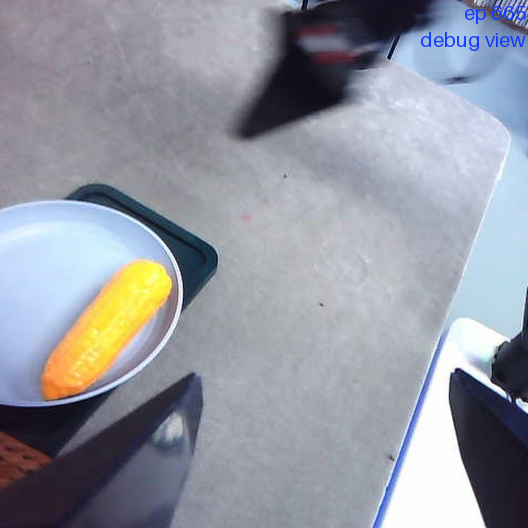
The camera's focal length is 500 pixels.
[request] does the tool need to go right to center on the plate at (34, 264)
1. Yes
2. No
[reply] 2
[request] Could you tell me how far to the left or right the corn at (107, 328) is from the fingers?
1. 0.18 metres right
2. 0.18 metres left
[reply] 2
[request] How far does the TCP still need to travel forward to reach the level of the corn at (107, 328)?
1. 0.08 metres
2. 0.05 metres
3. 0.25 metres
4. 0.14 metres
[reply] 3
